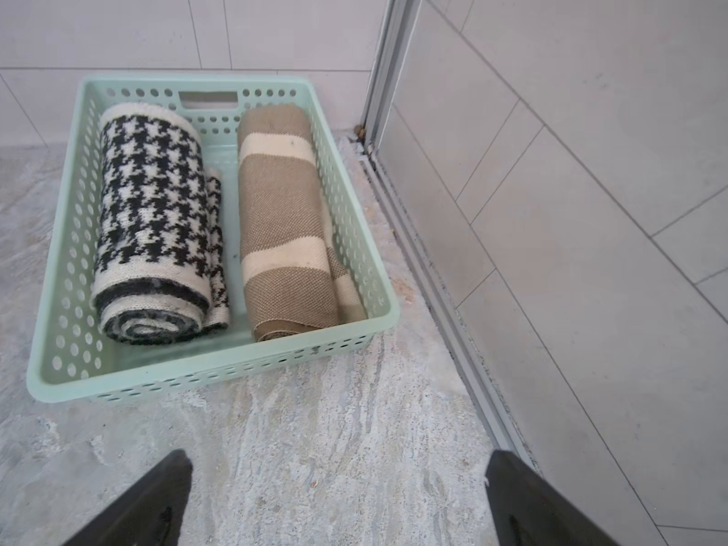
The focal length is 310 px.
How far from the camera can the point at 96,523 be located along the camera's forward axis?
6.0 centimetres

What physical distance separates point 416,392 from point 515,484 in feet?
0.780

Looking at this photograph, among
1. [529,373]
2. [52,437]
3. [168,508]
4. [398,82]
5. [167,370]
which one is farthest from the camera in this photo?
[398,82]

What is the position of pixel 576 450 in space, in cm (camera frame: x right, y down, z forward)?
(20.3, 16.0, 30.5)

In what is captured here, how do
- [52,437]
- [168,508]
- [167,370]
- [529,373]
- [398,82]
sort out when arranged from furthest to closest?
1. [398,82]
2. [529,373]
3. [52,437]
4. [167,370]
5. [168,508]

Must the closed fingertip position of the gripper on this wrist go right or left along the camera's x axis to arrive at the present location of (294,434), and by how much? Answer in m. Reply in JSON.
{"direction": "left", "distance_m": 0.056}

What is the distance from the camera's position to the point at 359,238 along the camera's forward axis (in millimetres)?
302

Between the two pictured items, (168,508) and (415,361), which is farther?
(415,361)

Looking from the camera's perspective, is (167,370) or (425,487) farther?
(425,487)

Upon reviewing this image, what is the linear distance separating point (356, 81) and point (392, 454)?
471 mm

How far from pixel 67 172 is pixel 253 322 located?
0.695 feet

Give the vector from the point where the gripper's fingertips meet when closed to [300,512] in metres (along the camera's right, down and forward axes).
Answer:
(-0.045, 0.125, 0.143)

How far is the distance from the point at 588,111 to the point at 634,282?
12.7 cm

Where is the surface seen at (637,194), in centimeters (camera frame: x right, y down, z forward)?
(19.5, -5.2, 23.6)

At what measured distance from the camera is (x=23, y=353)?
9.72 inches

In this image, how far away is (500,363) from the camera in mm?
373

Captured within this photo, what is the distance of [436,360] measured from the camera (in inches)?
13.07

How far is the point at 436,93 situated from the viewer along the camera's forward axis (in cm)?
39.9

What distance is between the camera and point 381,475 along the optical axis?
0.263 m

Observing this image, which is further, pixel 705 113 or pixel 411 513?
pixel 411 513

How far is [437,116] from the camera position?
0.405 meters

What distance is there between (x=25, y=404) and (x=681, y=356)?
50.2 centimetres

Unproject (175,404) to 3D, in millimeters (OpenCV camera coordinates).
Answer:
(-166, 108, 254)

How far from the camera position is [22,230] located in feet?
0.998

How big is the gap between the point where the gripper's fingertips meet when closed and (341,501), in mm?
197

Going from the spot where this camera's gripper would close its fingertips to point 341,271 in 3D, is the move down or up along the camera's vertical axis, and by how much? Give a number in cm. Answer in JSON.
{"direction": "up", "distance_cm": 5.4}

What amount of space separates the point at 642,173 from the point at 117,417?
439 mm
